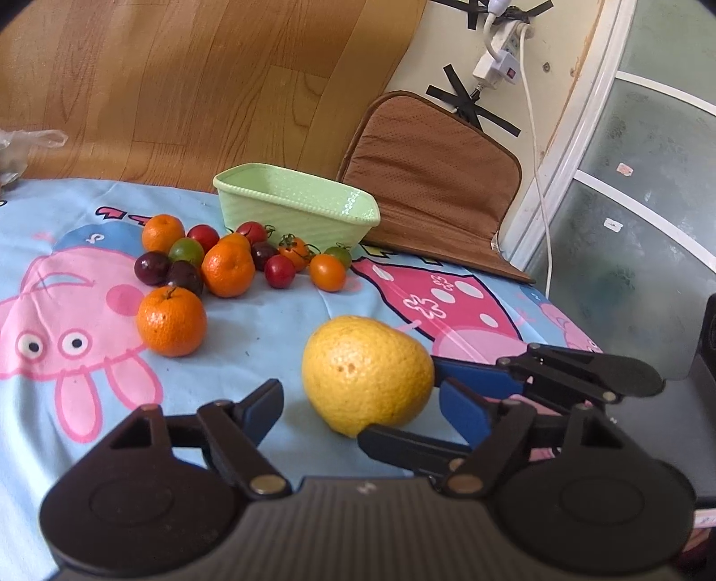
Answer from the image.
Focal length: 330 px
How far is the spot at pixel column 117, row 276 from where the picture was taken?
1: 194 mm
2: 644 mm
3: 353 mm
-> 1: 194 mm
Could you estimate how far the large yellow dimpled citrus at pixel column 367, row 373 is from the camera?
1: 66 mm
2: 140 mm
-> 2: 140 mm
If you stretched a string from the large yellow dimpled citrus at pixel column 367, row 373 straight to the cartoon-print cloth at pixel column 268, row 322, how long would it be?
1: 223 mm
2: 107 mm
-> 2: 107 mm
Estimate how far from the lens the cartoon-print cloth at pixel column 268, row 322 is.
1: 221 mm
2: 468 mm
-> 1: 221 mm
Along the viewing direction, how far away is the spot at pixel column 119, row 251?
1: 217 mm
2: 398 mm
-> 1: 217 mm
